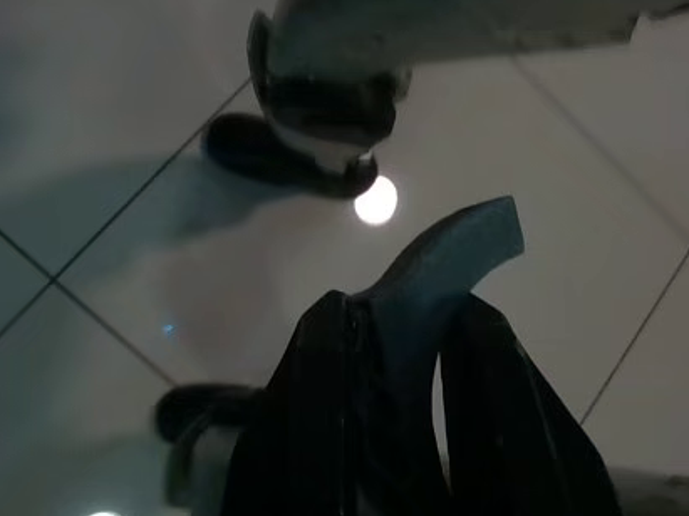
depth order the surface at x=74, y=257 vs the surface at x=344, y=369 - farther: surface at x=74, y=257
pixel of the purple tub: no purple tub in this image
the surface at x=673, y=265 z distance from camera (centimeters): 84
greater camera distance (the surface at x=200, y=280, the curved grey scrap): surface at x=200, y=280
